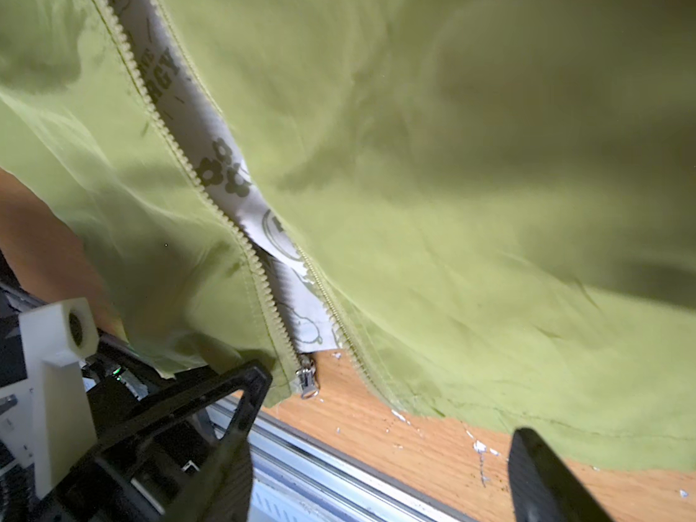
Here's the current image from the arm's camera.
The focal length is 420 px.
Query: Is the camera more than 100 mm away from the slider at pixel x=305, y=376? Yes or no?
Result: yes
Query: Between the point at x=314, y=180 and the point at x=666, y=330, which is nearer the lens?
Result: the point at x=666, y=330
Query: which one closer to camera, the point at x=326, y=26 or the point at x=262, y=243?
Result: the point at x=326, y=26
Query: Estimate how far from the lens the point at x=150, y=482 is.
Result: 199 mm
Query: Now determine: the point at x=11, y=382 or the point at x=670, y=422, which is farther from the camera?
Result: the point at x=11, y=382
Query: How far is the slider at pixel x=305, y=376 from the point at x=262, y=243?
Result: 88 mm
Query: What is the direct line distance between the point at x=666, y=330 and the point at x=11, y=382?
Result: 267 mm
